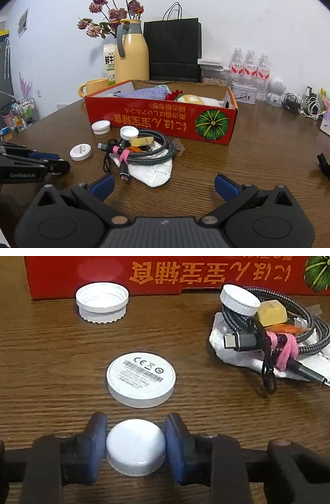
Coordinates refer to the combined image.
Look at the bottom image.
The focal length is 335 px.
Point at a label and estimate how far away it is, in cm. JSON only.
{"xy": [142, 379], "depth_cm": 19.3}
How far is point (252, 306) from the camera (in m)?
0.222
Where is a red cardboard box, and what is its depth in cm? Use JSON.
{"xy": [184, 264], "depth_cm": 27.6}
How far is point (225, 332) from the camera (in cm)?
22.7
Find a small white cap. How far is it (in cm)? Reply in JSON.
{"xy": [135, 452], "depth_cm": 14.0}
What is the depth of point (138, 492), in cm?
14.4
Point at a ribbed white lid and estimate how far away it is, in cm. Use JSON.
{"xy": [102, 302], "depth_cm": 24.9}
